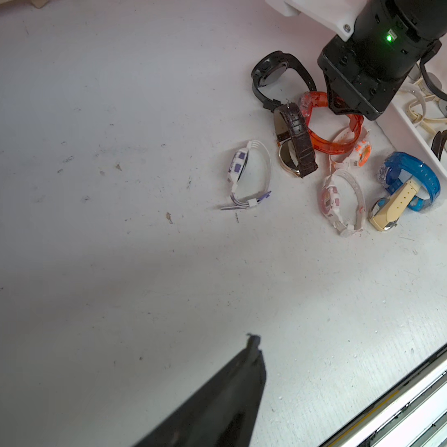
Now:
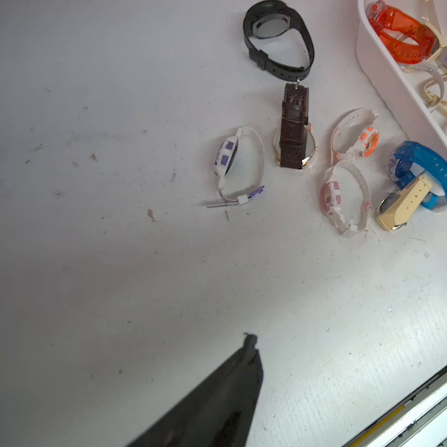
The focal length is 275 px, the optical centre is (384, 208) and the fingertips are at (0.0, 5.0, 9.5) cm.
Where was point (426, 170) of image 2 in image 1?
[413, 176]
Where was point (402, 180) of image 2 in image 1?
[391, 186]
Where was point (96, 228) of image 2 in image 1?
[120, 229]
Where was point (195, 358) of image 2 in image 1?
[209, 345]
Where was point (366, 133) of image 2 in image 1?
[360, 145]
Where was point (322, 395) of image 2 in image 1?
[324, 378]
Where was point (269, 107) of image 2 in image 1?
[274, 125]
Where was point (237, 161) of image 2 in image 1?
[246, 170]
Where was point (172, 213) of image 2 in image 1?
[188, 216]
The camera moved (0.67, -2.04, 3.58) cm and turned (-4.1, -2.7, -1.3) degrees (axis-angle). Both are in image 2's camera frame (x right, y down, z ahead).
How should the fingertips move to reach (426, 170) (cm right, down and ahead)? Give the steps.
Match in image 1: (413, 176)
Lens distortion: small
Without the rotation = (413, 176) rotated by (4.1, 2.7, 1.3) degrees = (428, 156)
Shift in y = 156 − 170 = -14 px
Pixels from centre = 156 − 208 = -52 px
Depth = (focal length × move down − pixels from centre × move ahead) ÷ shift = (275 × (-2.04) − (-52) × 3.58) ÷ (-14) = (-561 − (-186.16)) ÷ (-14) = -374.84 ÷ (-14) = 26.8 cm
Right of the camera ≈ 4.1 cm
Down from the camera ≈ -3.4 cm
From the fingertips = (right, down, depth) − fingertips = (4.1, -3.4, 26.8) − (0.0, 5.0, 9.5) = (4.1, -8.4, 17.3) cm
Between the fingers? no
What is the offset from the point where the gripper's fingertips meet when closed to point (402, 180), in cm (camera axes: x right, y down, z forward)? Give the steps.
Match in image 1: (391, 186)
Lens distortion: small
Without the rotation = (391, 186) rotated by (4.1, 2.7, 1.3) degrees = (405, 166)
Shift in y = 166 − 180 = -14 px
Pixels from centre = 166 − 208 = -42 px
Depth = (focal length × move down − pixels from centre × move ahead) ÷ shift = (275 × (-2.04) − (-42) × 3.58) ÷ (-14) = (-561 − (-150.36)) ÷ (-14) = -410.64 ÷ (-14) = 29.3 cm
Right of the camera ≈ 1.9 cm
Down from the camera ≈ -2.8 cm
From the fingertips = (right, down, depth) − fingertips = (1.9, -2.8, 29.3) − (0.0, 5.0, 9.5) = (1.9, -7.8, 19.8) cm
Between the fingers? no
